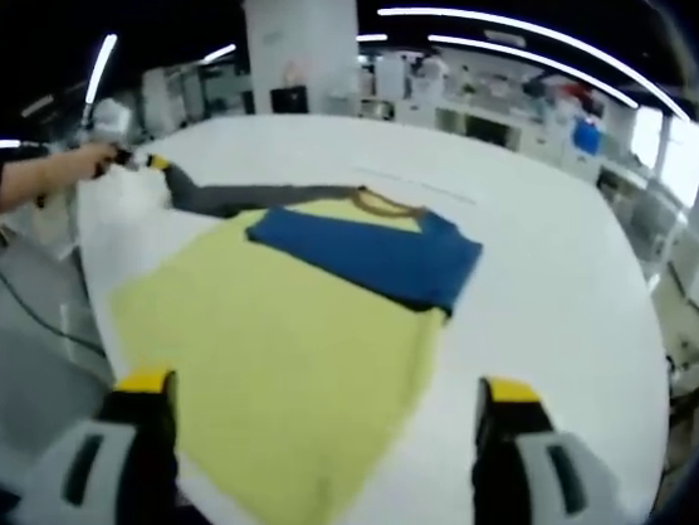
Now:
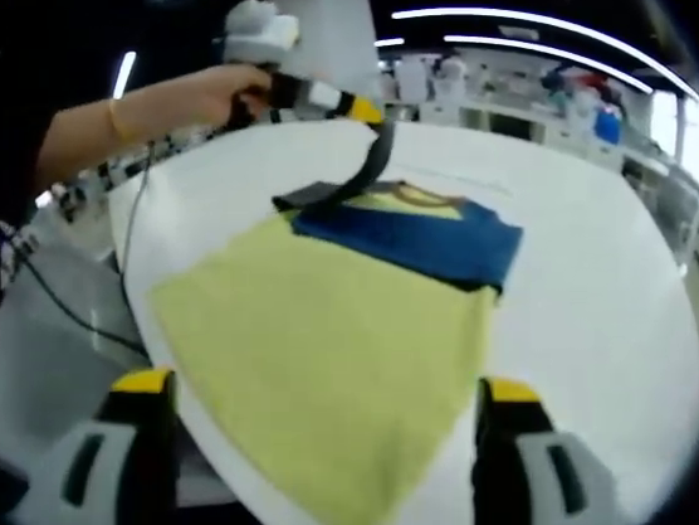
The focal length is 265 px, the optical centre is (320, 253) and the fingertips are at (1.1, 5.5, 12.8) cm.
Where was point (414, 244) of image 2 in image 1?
[367, 258]
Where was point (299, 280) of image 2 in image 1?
[250, 291]
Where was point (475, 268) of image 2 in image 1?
[427, 287]
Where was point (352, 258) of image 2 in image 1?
[304, 270]
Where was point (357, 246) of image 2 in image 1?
[310, 257]
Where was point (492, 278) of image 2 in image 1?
[442, 300]
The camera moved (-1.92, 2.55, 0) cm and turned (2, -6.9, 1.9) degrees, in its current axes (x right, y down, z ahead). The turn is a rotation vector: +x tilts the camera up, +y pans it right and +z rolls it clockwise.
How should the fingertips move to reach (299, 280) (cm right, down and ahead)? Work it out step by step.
Match in image 1: (250, 291)
Lens distortion: too large to triangulate
Depth by eye ≈ 29.6 cm
Right of the camera = (x - centre x) · depth / focal length = (299 - 320) · 29.6 / 265 = -2.3 cm
Down from the camera = (y - centre y) · depth / focal length = (280 - 253) · 29.6 / 265 = 3.0 cm
Offset = (right, down, depth) - fingertips = (-2.3, 3.0, 29.6) - (1.1, 5.5, 12.8) = (-3.4, -2.5, 16.8) cm
Between the fingers? no
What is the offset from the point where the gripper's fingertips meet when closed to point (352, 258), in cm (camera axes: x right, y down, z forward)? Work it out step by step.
Match in image 1: (304, 270)
Lens distortion: small
Without the rotation = (304, 270) rotated by (-2, 6.9, -1.9) degrees = (337, 279)
Shift in y = 279 - 258 = 21 px
Pixels from centre = 279 - 253 = 26 px
Depth = (focal length · move down - pixels from centre · move ahead) / shift = (265 · 2.55 - 26 · 0) / 21 = (675.75 - 0) / 21 = 675.75 / 21 = 32.2 cm
Right of the camera = (x - centre x) · depth / focal length = (352 - 320) · 32.2 / 265 = 3.9 cm
Down from the camera = (y - centre y) · depth / focal length = (258 - 253) · 32.2 / 265 = 0.6 cm
Offset = (right, down, depth) - fingertips = (3.9, 0.6, 32.2) - (1.1, 5.5, 12.8) = (2.8, -4.9, 19.4) cm
Between the fingers? no
